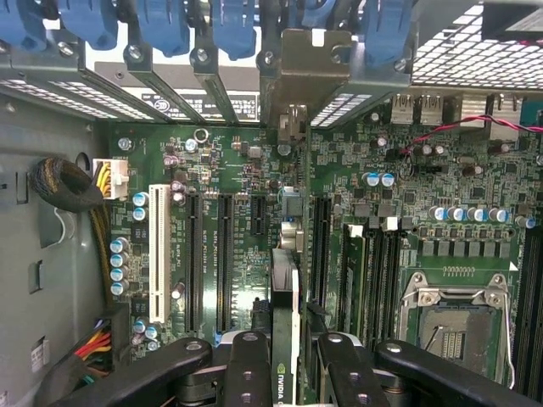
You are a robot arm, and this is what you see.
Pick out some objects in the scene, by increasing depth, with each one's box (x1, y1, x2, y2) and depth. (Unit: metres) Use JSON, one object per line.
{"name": "blue plastic clip", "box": [58, 0, 118, 50], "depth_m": 0.088}
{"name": "blue plastic clip", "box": [137, 0, 190, 58], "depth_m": 0.088}
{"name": "blue plastic clip", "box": [361, 0, 412, 68], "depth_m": 0.089}
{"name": "blue plastic clip", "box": [212, 0, 256, 60], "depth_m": 0.090}
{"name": "white power connector", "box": [92, 159, 129, 200], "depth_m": 0.194}
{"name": "white pci slot", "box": [148, 184, 171, 324], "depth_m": 0.202}
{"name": "blue silver capacitor", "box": [132, 192, 149, 207], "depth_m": 0.207}
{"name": "blue silver capacitor", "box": [109, 237, 129, 254], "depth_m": 0.210}
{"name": "blue silver capacitor", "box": [109, 252, 128, 268], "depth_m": 0.210}
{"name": "blue silver capacitor", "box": [109, 265, 128, 282], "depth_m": 0.211}
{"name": "blue silver capacitor", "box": [110, 280, 130, 296], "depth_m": 0.211}
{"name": "black pcie slot", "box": [216, 194, 234, 332], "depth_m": 0.214}
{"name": "black pcie slot", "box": [250, 196, 266, 236], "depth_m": 0.214}
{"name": "black pcie slot", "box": [311, 198, 332, 308], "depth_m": 0.215}
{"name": "black pcie slot", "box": [185, 194, 203, 332], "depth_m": 0.215}
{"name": "green computer motherboard", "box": [109, 119, 540, 384], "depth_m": 0.220}
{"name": "black pcie slot", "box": [364, 231, 400, 350], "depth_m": 0.221}
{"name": "black pcie slot", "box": [512, 228, 543, 402], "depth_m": 0.228}

